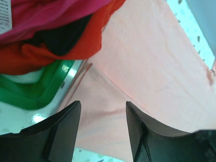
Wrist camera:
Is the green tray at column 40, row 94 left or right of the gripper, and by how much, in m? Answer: 0.058 left
